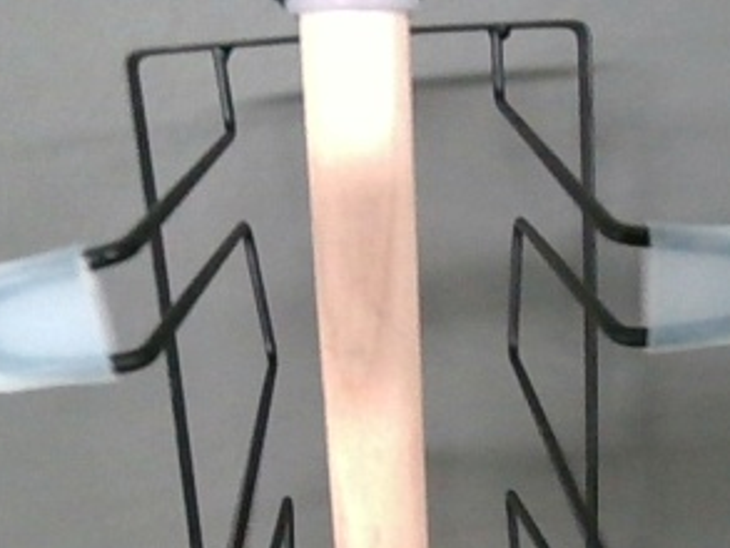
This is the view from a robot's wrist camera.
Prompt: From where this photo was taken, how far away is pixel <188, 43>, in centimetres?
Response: Close to 36.2 cm.

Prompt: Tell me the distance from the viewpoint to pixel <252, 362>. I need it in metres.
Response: The camera is 0.380 m from pixel <252, 362>.

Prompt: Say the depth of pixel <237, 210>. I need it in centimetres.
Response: 37.1 cm.

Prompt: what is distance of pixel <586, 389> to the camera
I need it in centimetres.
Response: 36.8 cm from the camera.

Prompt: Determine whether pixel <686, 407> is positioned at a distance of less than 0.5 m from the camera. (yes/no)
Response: Yes

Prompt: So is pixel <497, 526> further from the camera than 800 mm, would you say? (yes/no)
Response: No

